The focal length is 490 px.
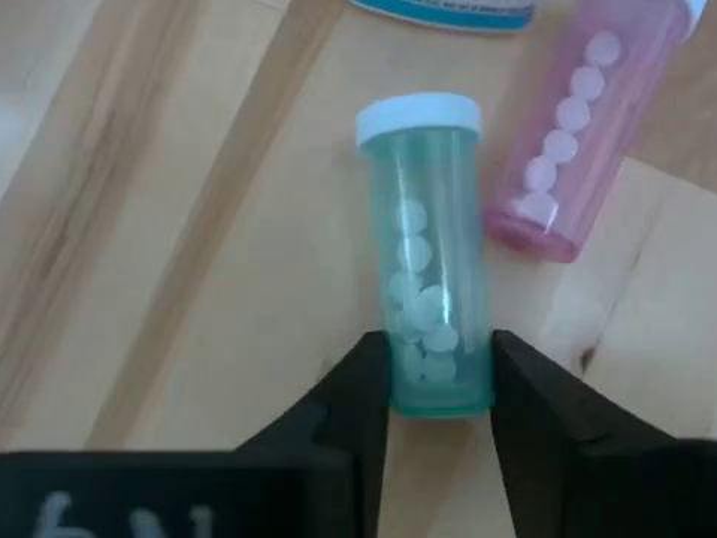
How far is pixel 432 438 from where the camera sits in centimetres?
10.7

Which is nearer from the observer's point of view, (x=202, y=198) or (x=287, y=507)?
(x=287, y=507)

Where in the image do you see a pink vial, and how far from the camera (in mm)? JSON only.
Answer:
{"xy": [586, 123], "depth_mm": 108}

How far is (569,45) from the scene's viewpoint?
0.11m

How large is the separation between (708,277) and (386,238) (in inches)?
3.02

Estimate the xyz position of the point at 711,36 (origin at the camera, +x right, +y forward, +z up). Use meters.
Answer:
(0.085, 0.111, 0.056)

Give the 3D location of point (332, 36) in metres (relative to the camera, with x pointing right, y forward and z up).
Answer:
(-0.006, 0.116, 0.056)

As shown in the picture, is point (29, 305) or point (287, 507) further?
point (29, 305)

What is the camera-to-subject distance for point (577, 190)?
10.7cm

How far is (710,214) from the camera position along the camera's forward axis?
108mm

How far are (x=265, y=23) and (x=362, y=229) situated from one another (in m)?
0.06

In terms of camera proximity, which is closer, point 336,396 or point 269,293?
point 336,396

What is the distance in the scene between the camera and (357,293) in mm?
111

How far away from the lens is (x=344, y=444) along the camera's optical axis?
0.06m

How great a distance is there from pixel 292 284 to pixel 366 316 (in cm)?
1.9

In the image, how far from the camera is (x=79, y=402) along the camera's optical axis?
4.45 inches

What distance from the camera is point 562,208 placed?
0.348 ft
